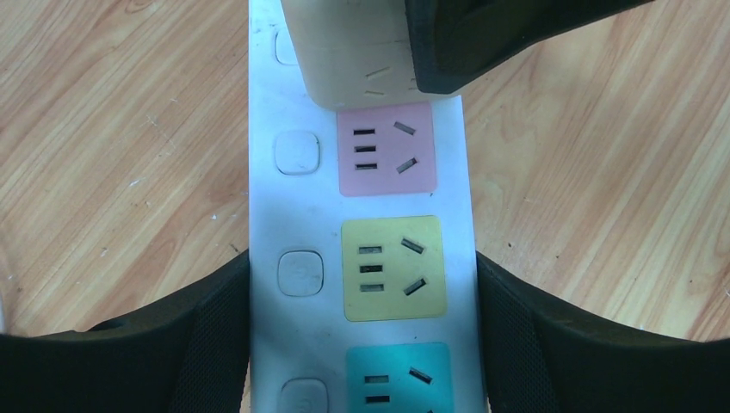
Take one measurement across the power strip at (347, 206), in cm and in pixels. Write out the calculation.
True size ≈ 7.6 cm
Endpoints: (250, 208), (471, 205)
Apparent size = √((471 − 250)² + (208 − 205)²) = 221 px
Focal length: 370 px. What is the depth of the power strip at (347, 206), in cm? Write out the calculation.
Depth = focal length × true size / apparent size = 370 × 7.6 / 221 = 12.7 cm
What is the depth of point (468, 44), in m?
0.077
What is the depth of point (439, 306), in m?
0.121
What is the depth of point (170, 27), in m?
0.178
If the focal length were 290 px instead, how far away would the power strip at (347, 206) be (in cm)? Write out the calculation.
Depth = focal length × true size / apparent size = 290 × 7.6 / 221 = 10.0 cm
